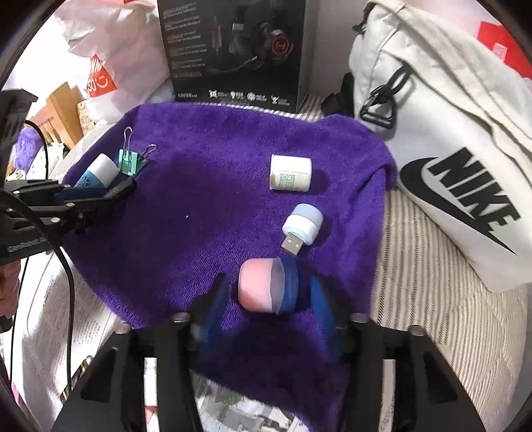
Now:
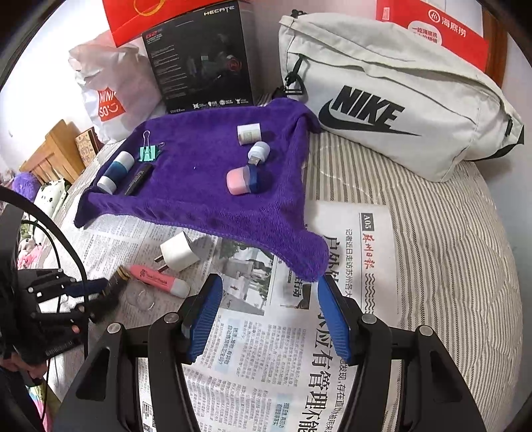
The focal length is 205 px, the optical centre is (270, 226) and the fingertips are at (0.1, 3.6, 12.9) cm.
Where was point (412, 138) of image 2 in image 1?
[505, 252]
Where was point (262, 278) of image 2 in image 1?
out of view
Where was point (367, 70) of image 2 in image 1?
[494, 135]
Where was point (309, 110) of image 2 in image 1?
[390, 157]
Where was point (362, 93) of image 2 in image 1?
[484, 171]
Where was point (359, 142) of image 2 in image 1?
[440, 225]
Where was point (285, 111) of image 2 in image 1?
[353, 145]
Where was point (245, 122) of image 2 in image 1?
[284, 146]
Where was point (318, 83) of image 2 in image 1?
[422, 122]
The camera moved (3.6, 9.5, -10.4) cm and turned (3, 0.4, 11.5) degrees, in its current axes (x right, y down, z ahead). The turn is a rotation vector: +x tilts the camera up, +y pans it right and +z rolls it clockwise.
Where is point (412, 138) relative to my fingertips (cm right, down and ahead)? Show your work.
In image 1: (505, 252)
Lens distortion: too large to triangulate
Depth ≈ 19.0 cm
Right of the camera ≈ 17.4 cm
Down from the camera ≈ -10.8 cm
Offset = (right, down, depth) - fingertips = (17.4, -10.8, 19.0) - (0.1, 3.6, 12.9) = (17.3, -14.4, 6.1) cm
Would the fingertips close on that exact spot? no
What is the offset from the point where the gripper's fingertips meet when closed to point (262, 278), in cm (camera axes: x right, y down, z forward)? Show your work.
In image 1: out of view, so can't triangulate
Depth ≈ 17.6 cm
Right of the camera = (x - centre x) · depth / focal length = (262 - 270) · 17.6 / 205 = -0.7 cm
Down from the camera = (y - centre y) · depth / focal length = (278 - 226) · 17.6 / 205 = 4.5 cm
Offset = (right, down, depth) - fingertips = (-0.7, 4.5, 17.6) - (0.1, 3.6, 12.9) = (-0.8, 0.9, 4.7) cm
Would the fingertips close on that exact spot? no
